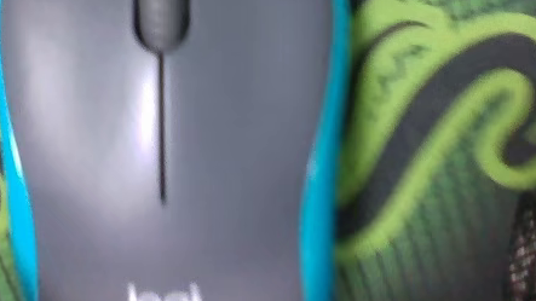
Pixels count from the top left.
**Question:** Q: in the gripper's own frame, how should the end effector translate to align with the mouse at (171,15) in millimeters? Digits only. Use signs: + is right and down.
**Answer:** [-7, -37]

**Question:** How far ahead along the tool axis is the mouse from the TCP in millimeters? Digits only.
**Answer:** 9

